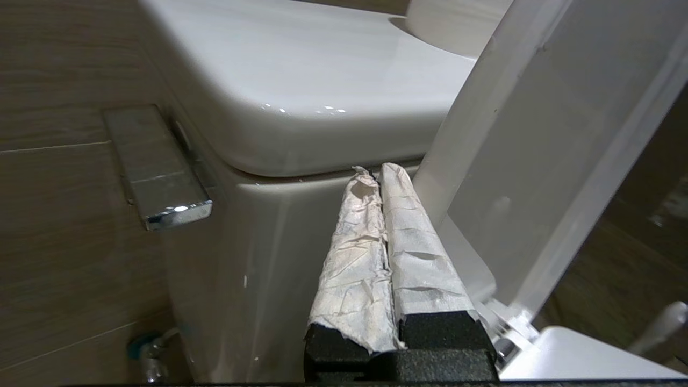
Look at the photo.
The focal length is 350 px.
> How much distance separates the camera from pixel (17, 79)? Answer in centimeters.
Somewhere near 30.2 centimeters.
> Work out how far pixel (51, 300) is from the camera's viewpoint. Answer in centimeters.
Close to 44.1 centimeters.
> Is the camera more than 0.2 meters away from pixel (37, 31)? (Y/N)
Y
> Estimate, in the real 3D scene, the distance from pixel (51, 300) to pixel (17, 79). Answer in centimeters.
It's about 28.7 centimeters.
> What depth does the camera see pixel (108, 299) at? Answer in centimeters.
The camera is 49.3 centimeters from pixel (108, 299).
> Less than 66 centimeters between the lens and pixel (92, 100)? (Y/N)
Y
